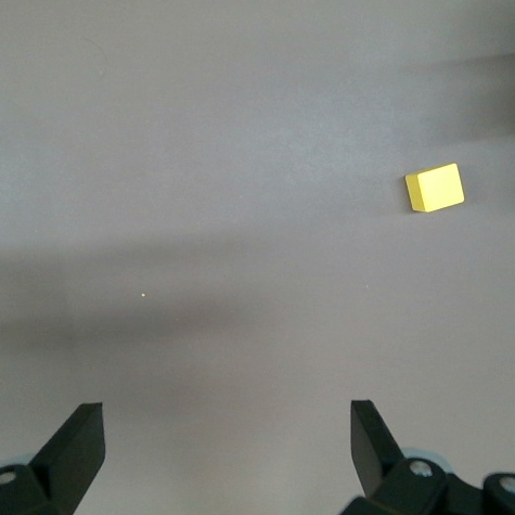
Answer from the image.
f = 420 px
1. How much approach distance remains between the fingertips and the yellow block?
14.3 inches.
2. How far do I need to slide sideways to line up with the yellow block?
Just about 9.2 inches right.
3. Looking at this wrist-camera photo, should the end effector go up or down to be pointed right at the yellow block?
Shift up, then it points at the yellow block.
